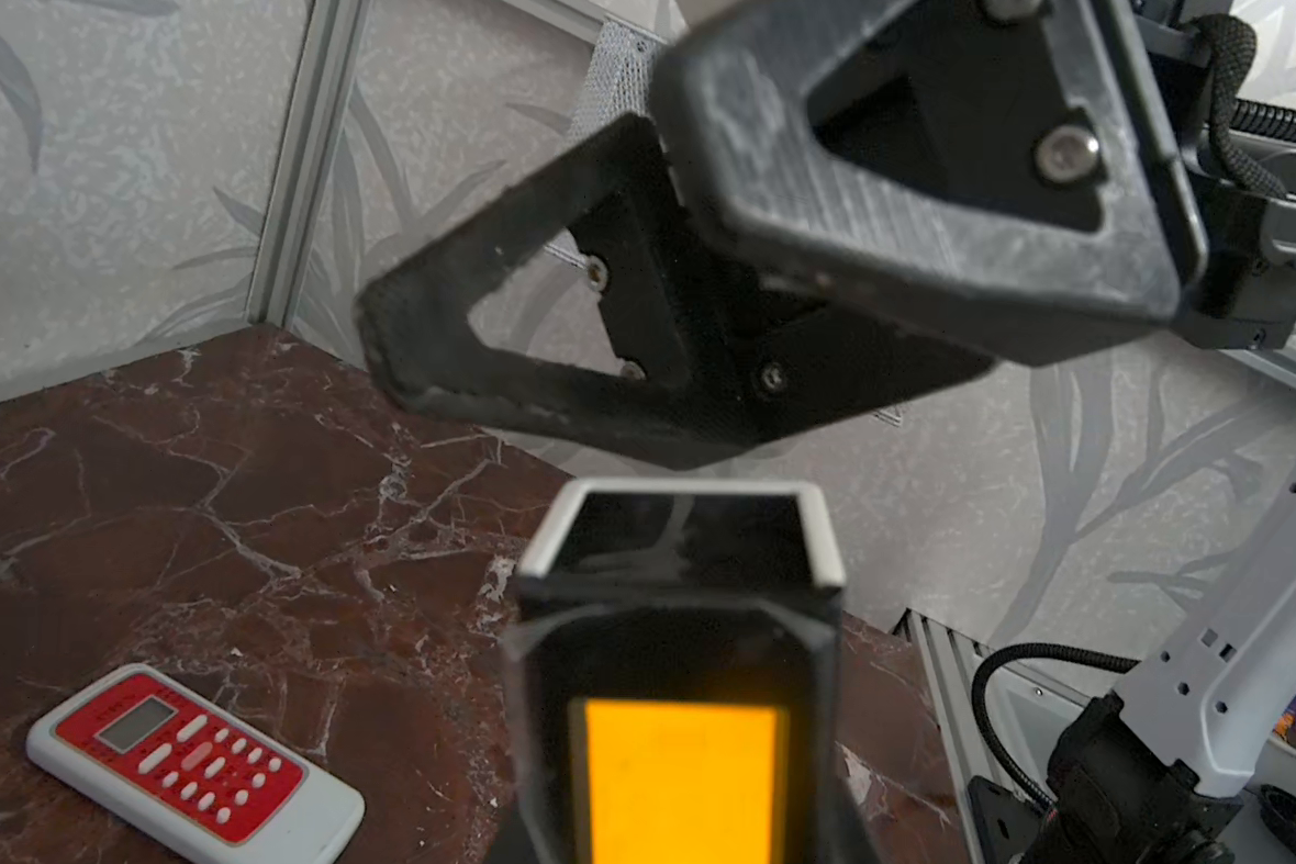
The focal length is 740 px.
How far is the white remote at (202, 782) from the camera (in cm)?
32.6
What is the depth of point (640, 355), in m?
0.145
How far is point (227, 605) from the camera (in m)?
0.423
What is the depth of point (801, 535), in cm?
7.1
